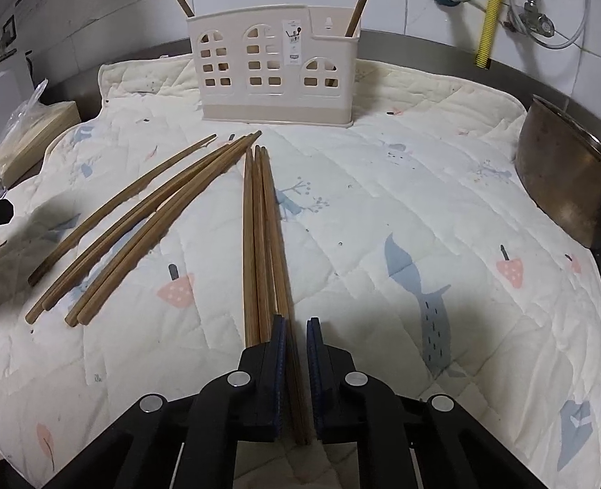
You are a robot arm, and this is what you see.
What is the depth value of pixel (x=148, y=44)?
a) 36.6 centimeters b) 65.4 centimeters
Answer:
a) 36.6 centimeters
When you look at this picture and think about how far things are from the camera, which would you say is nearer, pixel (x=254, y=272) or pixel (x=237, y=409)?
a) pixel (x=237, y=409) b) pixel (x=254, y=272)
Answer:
a) pixel (x=237, y=409)
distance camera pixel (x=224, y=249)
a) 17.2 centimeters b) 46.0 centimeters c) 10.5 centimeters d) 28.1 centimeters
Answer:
a) 17.2 centimeters
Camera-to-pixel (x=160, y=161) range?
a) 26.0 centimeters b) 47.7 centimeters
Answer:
a) 26.0 centimeters
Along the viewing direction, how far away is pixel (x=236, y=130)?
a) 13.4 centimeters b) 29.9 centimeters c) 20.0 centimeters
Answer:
b) 29.9 centimeters
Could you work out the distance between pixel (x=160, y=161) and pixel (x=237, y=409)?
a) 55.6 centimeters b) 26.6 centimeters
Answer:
b) 26.6 centimeters
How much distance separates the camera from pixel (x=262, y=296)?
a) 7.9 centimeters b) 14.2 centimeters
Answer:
b) 14.2 centimeters
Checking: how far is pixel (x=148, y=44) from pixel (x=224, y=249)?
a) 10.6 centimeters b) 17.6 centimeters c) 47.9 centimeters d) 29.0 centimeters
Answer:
c) 47.9 centimeters
